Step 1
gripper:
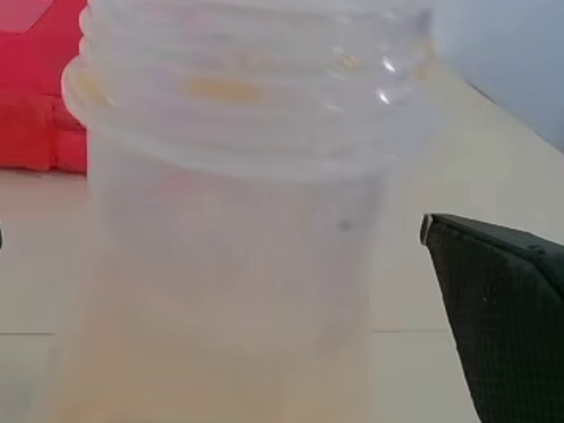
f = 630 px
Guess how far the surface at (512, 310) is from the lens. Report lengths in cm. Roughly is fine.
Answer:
I'd say 8 cm.
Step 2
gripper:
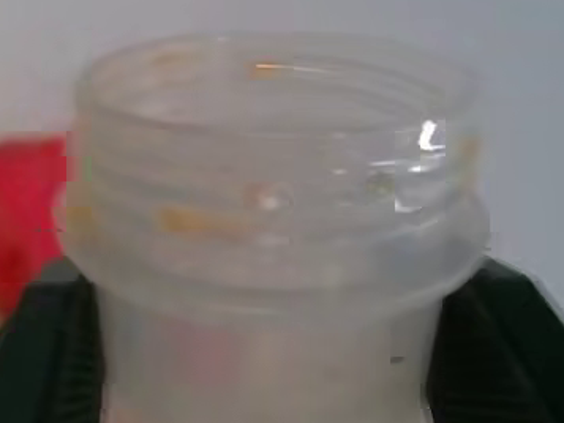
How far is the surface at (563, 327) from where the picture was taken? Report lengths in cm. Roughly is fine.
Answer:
Maybe 8 cm.
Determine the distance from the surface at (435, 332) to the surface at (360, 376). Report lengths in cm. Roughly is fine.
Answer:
Estimated: 1 cm.
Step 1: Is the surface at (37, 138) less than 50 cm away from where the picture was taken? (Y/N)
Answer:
Y.
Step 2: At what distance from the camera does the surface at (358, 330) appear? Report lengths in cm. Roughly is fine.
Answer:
8 cm or so.
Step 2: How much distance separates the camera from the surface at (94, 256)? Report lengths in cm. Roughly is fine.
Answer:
The depth is 8 cm.
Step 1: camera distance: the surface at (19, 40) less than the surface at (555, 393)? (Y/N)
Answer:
N.
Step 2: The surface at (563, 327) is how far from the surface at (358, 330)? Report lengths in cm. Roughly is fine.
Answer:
Around 2 cm, point to point.
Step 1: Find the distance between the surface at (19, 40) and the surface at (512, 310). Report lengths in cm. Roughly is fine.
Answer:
About 41 cm apart.
